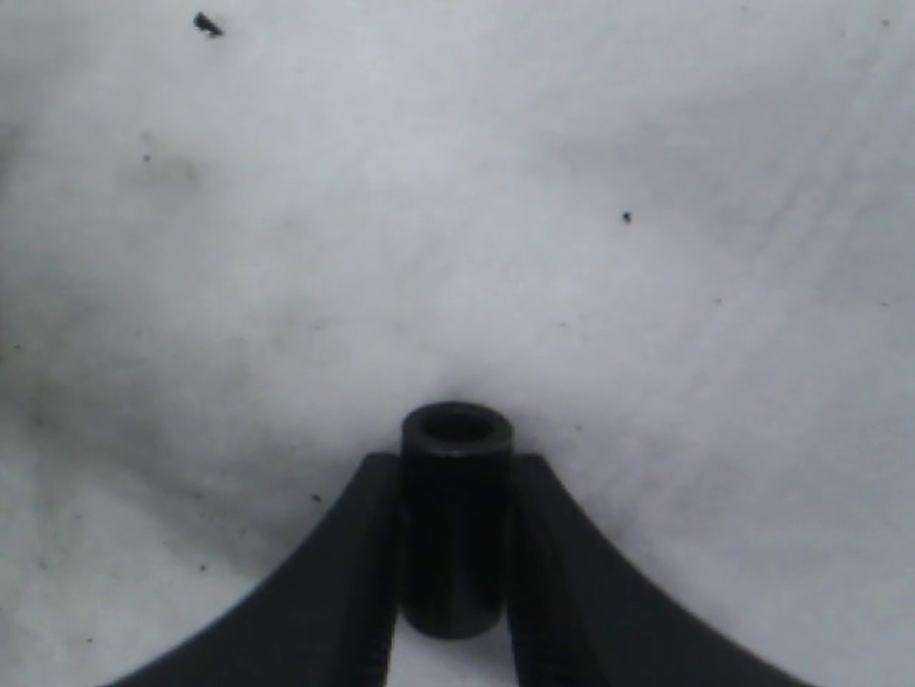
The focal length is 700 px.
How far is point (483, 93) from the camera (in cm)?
10.5
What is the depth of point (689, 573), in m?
0.12
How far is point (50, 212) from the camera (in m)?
0.11
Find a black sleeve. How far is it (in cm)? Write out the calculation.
Location: (453, 528)
Opposite edges: (457, 402), (457, 639)
Size in pixels = 639 - 402 = 237 px
Physical size ≈ 3.6 cm
Depth = focal length × physical size / size in pixels = 700 × 3.6 / 237 = 10.6 cm
